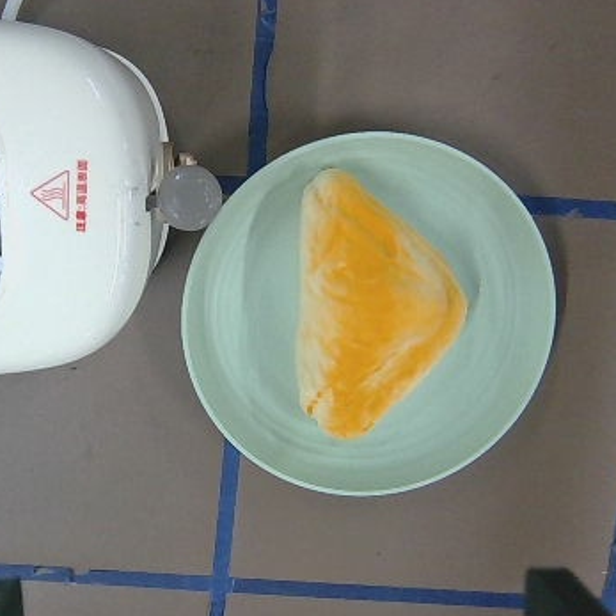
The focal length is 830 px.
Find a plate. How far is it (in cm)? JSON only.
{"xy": [242, 292], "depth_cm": 44.8}
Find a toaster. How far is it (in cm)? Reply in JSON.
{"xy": [0, 265], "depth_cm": 29.5}
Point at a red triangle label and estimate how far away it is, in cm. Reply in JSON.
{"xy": [52, 194], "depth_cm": 28.6}
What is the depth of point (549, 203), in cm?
44.6
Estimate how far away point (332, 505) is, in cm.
48.0
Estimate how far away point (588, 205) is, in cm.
44.6
